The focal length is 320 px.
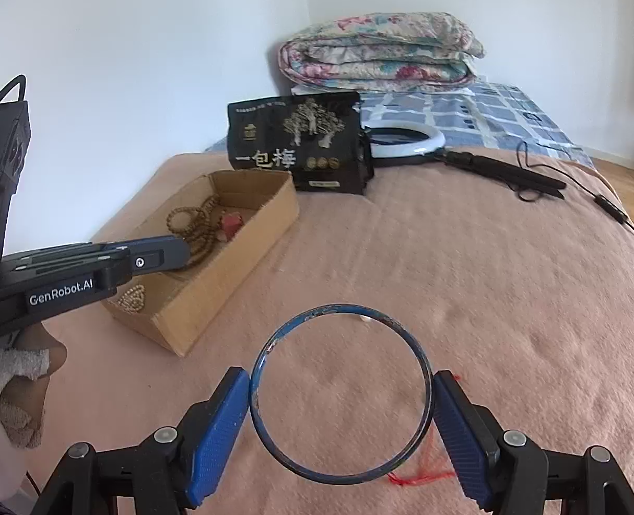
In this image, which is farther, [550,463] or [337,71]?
[337,71]

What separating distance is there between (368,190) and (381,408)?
0.332 m

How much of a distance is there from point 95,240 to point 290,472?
573 millimetres

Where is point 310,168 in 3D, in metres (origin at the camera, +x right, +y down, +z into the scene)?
(-0.010, -0.135, 0.476)

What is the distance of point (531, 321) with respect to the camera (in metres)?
0.250

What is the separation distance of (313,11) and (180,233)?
1.501 m

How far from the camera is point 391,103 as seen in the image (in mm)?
933

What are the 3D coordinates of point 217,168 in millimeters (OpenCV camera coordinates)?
(-215, -193, 655)

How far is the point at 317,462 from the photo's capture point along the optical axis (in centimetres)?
19.7

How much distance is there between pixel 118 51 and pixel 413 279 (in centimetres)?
76.6

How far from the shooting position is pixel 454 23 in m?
0.810

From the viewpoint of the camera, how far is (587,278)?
27.0cm

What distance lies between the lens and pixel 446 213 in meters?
0.402

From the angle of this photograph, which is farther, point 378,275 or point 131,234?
point 131,234

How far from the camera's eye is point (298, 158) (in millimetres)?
480

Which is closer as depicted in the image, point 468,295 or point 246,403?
point 246,403

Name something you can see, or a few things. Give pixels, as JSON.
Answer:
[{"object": "thin blue metal bangle", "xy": [340, 397]}]

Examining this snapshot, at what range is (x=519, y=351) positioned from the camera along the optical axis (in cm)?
23.0
